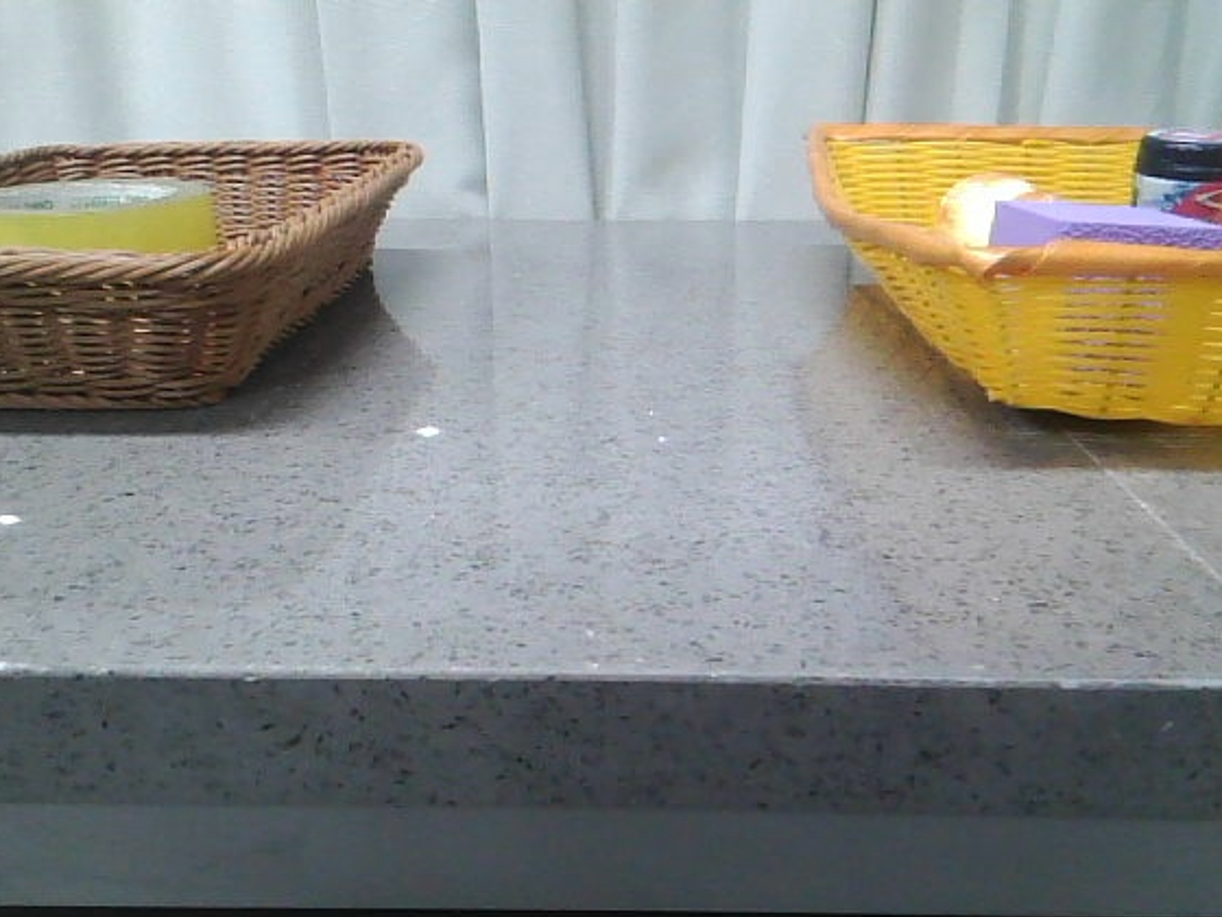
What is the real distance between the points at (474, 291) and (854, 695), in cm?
67.1
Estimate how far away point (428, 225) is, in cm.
84.2
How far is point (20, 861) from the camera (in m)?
0.298
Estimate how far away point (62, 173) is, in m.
0.655
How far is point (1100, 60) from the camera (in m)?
0.779
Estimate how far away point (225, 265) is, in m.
0.368
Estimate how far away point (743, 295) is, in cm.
86.8
